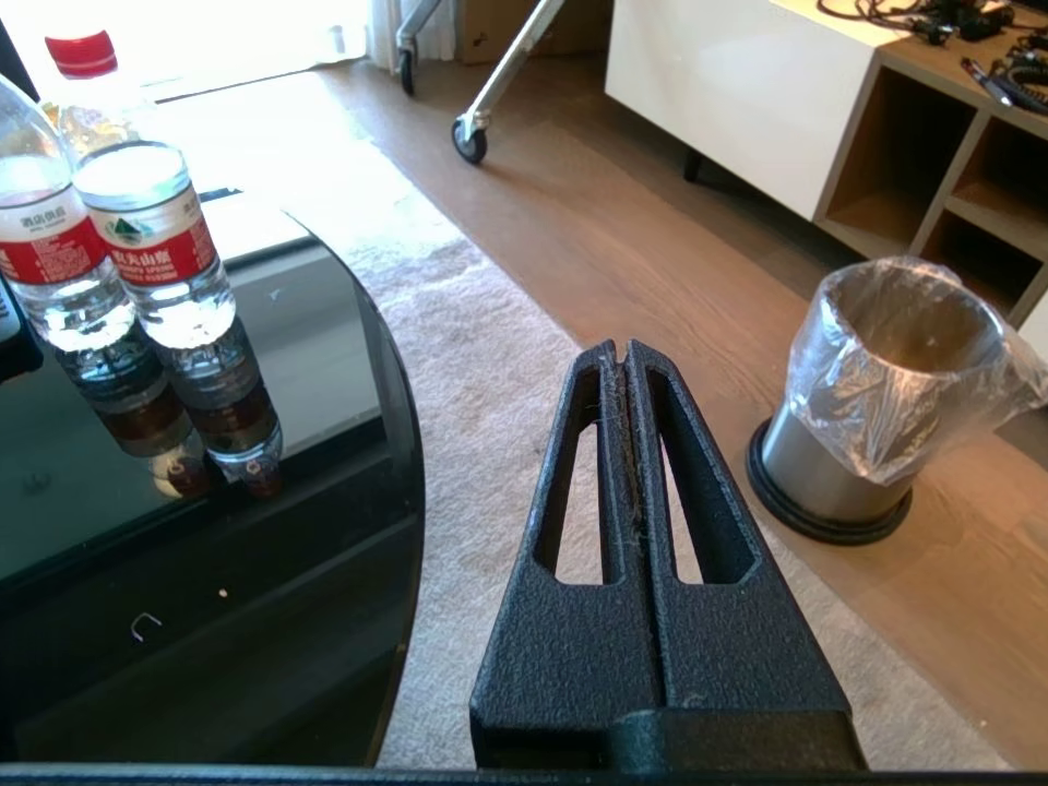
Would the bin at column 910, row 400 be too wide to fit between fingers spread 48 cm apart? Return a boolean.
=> False
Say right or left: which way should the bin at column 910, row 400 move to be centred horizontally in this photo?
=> left
